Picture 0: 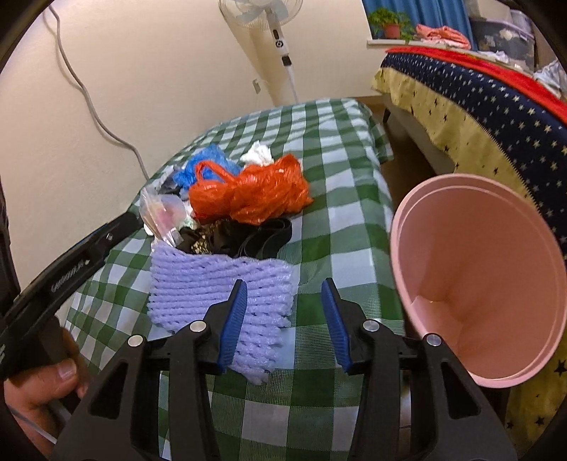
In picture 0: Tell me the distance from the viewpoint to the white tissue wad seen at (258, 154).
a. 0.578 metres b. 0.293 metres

b

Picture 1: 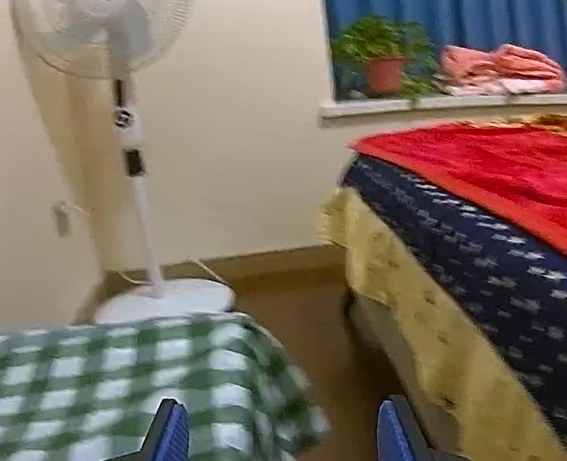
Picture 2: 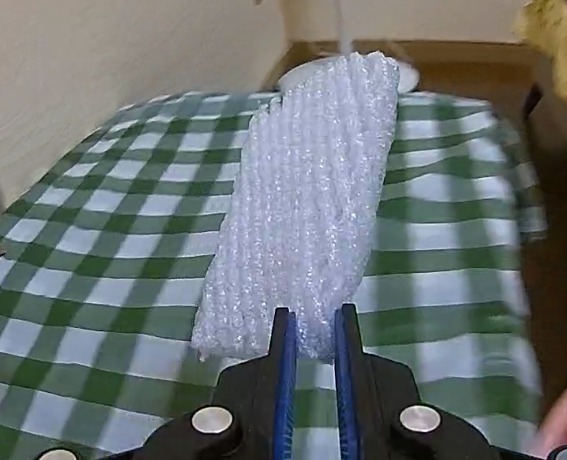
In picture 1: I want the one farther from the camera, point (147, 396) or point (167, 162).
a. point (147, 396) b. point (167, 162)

b

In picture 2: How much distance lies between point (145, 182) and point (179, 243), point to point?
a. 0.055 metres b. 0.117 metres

b

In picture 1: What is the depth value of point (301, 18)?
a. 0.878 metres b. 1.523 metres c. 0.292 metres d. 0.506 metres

b

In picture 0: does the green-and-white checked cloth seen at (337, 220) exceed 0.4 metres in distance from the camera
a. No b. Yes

a

